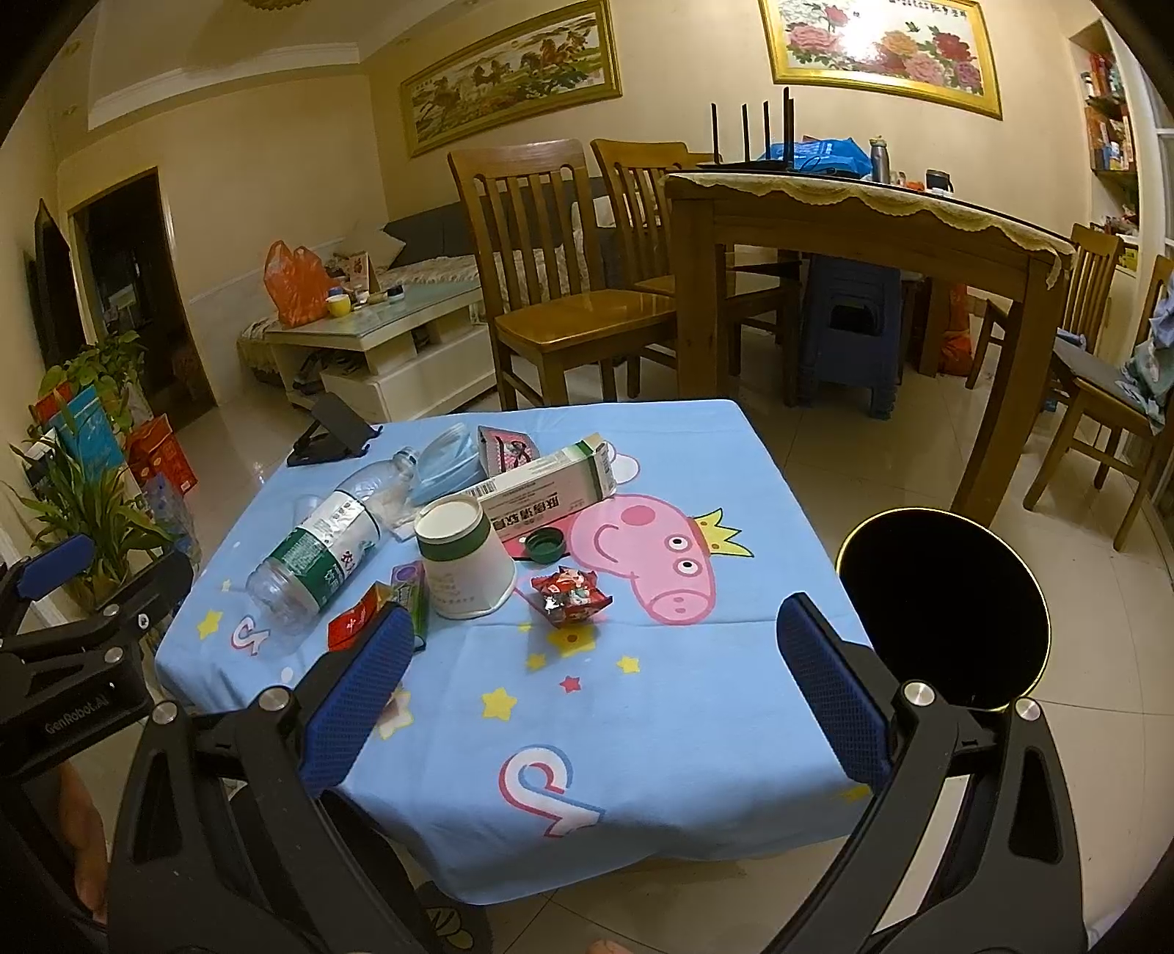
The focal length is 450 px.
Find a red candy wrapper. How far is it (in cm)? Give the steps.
Position in the image: (569, 594)
Endpoints: (541, 611), (596, 575)
Apparent size = √((596 − 541)² + (611 − 575)²) = 66 px
Physical size ≈ 4.4 cm
Depth = focal length × physical size ÷ apparent size = 450 × 4.4 ÷ 66 = 30.0 cm
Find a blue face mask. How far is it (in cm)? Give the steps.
Position in the image: (444, 455)
Endpoints: (415, 476), (479, 448)
Apparent size = √((479 − 415)² + (476 − 448)²) = 70 px
Physical size ≈ 7.0 cm
Depth = focal length × physical size ÷ apparent size = 450 × 7.0 ÷ 70 = 45.0 cm
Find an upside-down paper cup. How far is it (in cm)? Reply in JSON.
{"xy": [462, 558], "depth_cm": 29.3}
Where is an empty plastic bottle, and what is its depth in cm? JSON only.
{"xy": [323, 550], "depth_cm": 32.0}
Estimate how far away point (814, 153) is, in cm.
103.9
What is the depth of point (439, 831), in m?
0.180
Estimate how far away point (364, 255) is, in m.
1.724
